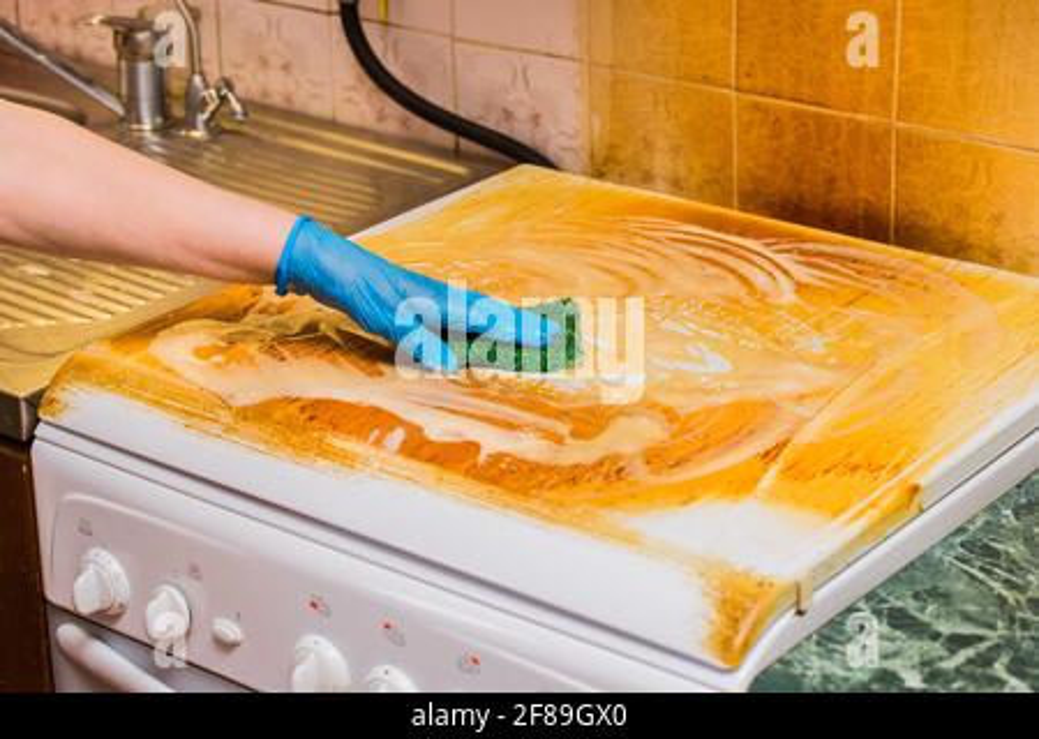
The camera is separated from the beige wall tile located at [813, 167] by 88.6 in.
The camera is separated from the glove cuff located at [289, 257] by 79.6 in.
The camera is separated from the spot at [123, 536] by 78.2 in.
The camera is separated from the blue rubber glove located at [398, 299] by 79.6 in.
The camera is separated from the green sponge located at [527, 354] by 79.1 in.
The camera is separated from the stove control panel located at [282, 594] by 74.8 in.
